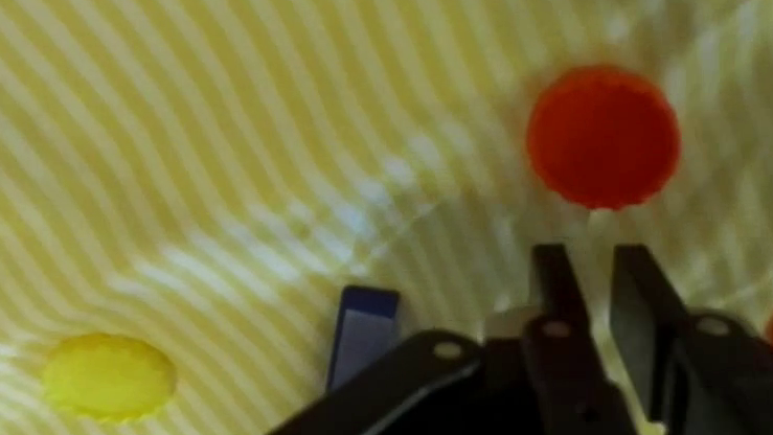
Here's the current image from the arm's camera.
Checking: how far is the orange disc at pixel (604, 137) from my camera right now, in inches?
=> 6.3 in
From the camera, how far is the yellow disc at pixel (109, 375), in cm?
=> 20.1 cm
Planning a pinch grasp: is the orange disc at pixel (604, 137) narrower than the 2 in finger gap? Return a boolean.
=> true
